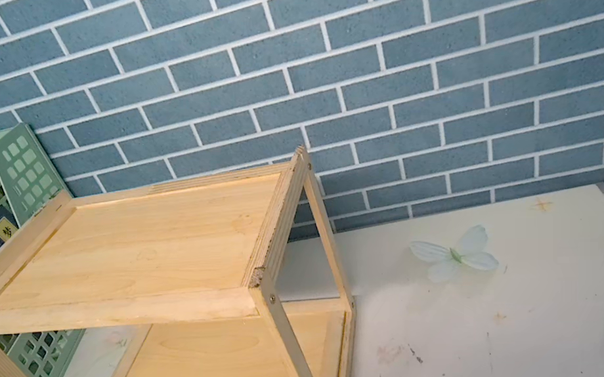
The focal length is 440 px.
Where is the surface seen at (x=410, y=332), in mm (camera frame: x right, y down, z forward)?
(129, 158, 521)

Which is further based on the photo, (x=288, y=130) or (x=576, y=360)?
(x=288, y=130)

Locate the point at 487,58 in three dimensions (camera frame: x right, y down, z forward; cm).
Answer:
(23.8, -15.5, 55.8)

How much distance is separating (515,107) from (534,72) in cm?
4.7

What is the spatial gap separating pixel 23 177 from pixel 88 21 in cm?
22.9

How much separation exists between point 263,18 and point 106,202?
0.914 ft

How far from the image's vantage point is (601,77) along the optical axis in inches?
22.04

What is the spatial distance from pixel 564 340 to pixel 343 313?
0.239 m

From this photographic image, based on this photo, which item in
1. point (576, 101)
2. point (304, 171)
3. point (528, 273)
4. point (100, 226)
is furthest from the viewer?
point (576, 101)

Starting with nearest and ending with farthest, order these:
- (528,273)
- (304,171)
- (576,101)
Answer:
(304,171) → (528,273) → (576,101)

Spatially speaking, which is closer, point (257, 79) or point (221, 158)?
point (257, 79)

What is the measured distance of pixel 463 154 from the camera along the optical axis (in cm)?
63.6

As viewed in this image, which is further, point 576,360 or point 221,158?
point 221,158

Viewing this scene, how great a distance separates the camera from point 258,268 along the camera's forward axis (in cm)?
31.4

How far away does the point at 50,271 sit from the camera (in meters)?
0.422

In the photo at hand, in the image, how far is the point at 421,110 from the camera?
605 mm

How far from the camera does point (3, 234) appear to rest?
66.4 centimetres

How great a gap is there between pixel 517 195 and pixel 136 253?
1.795ft

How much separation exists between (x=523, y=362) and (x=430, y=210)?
279 millimetres

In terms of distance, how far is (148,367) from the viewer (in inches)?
22.04

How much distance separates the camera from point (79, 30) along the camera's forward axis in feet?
1.910

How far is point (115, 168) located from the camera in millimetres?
697

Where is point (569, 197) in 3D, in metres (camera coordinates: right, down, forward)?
(0.377, 0.012, 0.613)
